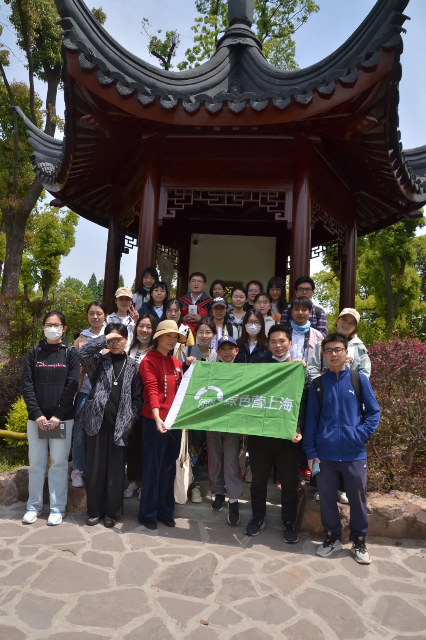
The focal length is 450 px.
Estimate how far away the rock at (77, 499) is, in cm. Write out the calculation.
Endpoints: (83, 486), (81, 515)
True span ≈ 30.2 cm
Span in pixels = √((83 - 81)² + (515 - 486)²) = 29 px
Depth = focal length · true span / span in pixels = 450 · 30.2 / 29 = 468.6 cm
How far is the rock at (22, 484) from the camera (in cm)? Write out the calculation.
Endpoints: (21, 467), (21, 501)
True span ≈ 37.6 cm
Span in pixels = 501 - 467 = 34 px
Depth = focal length · true span / span in pixels = 450 · 37.6 / 34 = 497.6 cm
